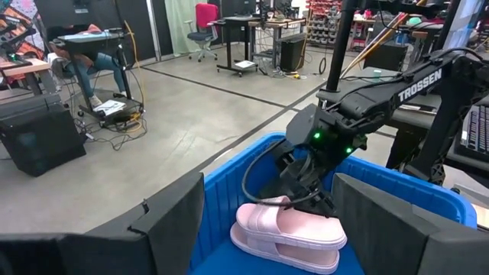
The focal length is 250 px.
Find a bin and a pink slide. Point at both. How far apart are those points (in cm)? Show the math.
Bin: at (218, 258), depth ≈ 56.1 cm
Pink slide: at (293, 228), depth ≈ 50.5 cm
Offset across the image ≈ 18.3 cm
Depth offset = 56.1 − 50.5 = 5.6 cm
Straight-line distance = √(offset across the image² + depth offset²) = √(18.3² + 5.6²) = 19.1 cm
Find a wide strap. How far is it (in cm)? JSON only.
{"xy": [262, 221], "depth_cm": 52.0}
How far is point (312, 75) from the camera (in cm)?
441.7
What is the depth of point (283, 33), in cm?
469.5
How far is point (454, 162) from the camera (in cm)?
80.1
